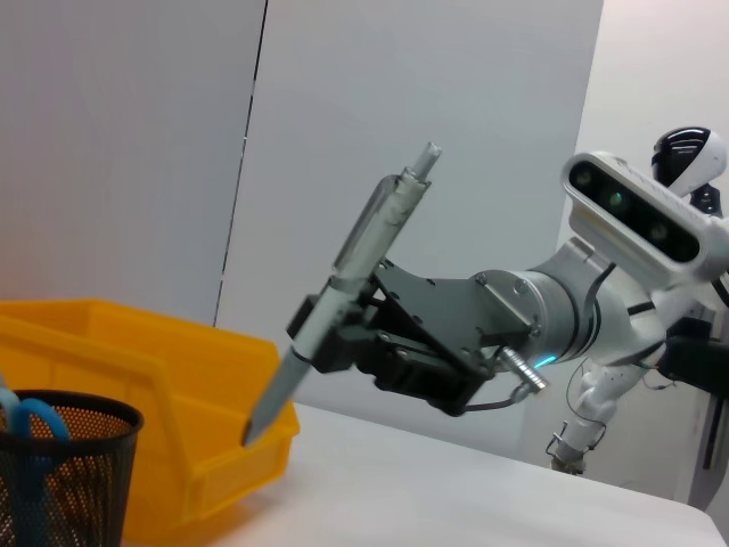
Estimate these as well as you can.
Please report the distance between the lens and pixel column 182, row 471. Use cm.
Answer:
Close to 41.5 cm.
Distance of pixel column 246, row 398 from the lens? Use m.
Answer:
0.549 m or so.
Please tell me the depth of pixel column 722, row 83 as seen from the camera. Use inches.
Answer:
Its depth is about 92.5 in.
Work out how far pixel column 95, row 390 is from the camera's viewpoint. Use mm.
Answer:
Depth: 446 mm.
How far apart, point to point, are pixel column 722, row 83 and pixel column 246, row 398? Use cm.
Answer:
Just about 235.2 cm.
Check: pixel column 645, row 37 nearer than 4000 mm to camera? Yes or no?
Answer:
yes
